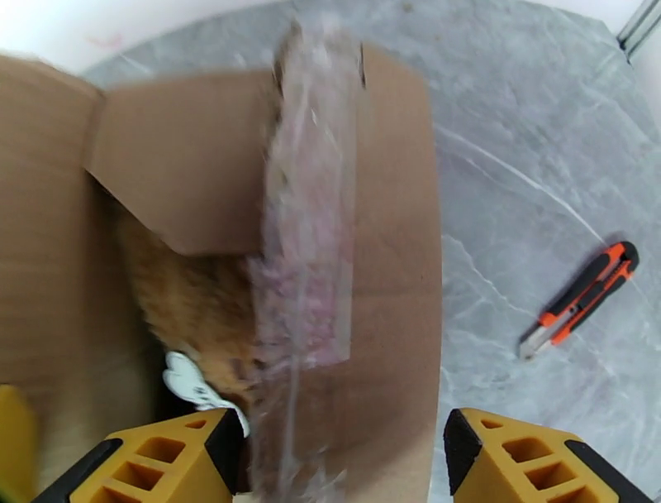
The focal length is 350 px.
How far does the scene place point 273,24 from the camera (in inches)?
12.86

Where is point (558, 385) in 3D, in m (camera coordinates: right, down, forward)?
(0.200, 0.122, 0.254)

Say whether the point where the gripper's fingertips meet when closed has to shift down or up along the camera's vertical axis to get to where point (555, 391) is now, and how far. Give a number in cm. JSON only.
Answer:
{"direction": "down", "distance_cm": 7.9}

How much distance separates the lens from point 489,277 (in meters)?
0.274

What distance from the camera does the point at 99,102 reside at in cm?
9.7

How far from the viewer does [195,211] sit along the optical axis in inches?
3.98

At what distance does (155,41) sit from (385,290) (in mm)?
456

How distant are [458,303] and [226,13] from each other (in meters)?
0.418

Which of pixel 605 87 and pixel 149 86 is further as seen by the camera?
pixel 605 87

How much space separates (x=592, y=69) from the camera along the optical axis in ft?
0.984

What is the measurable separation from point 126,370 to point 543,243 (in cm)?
32.1

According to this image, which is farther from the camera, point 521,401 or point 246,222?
point 521,401

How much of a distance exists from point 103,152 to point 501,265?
0.287m

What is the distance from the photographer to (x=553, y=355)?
0.851 feet

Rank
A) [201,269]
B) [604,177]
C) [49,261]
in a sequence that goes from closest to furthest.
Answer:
[49,261] < [201,269] < [604,177]

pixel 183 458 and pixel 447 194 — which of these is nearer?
pixel 183 458

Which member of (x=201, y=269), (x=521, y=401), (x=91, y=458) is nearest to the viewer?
(x=91, y=458)

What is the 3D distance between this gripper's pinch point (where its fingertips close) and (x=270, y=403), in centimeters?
2.7

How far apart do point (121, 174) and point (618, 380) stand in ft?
1.385

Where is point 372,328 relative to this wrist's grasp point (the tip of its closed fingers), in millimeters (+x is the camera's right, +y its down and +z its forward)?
(6, -29, 0)

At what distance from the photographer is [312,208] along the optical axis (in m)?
0.083

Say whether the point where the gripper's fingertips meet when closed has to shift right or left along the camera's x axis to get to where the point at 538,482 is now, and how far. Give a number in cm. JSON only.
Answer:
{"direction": "right", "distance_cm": 4.2}

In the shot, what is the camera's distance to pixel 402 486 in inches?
3.54

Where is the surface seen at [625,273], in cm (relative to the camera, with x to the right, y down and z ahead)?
(27.7, 2.0, 24.9)

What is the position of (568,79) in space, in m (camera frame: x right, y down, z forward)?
(0.266, -0.202, 0.299)

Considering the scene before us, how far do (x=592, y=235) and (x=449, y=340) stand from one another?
18.1 cm

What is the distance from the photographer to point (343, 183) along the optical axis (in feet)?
0.292
